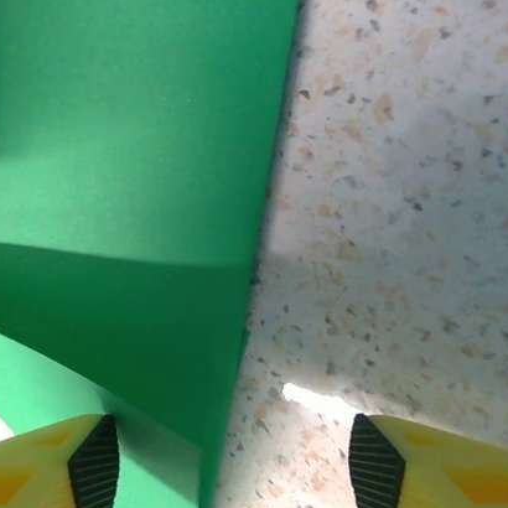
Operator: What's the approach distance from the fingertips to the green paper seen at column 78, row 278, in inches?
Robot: Approximately 1.3in
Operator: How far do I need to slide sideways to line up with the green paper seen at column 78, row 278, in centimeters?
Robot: Left by 3.7cm
